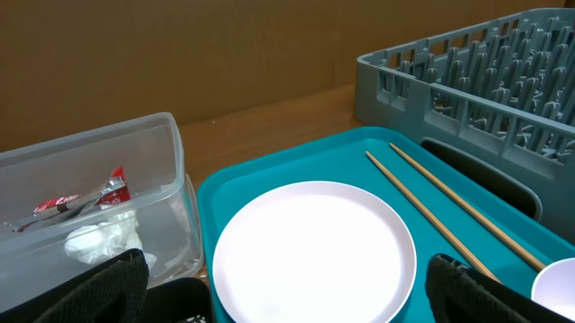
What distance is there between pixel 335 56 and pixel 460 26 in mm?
326

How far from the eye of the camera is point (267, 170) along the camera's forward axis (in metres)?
0.417

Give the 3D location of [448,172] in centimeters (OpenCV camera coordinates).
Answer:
(19.3, 1.3, 35.0)

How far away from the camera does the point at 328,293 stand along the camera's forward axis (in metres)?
0.252

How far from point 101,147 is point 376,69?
39.3 cm

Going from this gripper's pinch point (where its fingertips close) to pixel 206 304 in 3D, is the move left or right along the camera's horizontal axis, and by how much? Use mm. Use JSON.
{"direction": "left", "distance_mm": 71}

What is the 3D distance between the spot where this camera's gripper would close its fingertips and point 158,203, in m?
0.174

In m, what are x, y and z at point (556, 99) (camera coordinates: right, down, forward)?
(0.404, -0.095, 0.435)

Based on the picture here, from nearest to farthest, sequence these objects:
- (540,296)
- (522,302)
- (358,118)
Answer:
(522,302) < (540,296) < (358,118)

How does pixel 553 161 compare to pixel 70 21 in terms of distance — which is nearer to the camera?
pixel 553 161

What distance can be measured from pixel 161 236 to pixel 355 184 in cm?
23.0

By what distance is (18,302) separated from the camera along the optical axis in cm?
23.8

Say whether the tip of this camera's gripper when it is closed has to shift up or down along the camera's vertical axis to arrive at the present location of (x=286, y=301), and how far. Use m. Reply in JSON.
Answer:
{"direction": "down", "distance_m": 0.086}

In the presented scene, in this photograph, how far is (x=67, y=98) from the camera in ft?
1.659

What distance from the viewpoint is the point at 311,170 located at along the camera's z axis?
40.5 cm

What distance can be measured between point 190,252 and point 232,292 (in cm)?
6.2

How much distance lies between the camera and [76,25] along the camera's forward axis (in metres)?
0.459

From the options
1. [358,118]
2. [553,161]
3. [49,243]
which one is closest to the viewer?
[49,243]

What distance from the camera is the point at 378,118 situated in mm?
469

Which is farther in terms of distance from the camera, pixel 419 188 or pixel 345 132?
pixel 345 132

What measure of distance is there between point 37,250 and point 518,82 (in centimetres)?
66.0

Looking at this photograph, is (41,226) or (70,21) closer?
(41,226)

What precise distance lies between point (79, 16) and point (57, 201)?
0.297m

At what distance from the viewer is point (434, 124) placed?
374 millimetres

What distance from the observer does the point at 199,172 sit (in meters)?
0.441

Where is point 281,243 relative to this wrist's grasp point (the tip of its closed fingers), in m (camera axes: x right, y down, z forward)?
(-0.006, 0.051, 0.207)

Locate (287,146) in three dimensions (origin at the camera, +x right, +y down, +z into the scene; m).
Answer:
(-0.002, -0.025, 0.473)
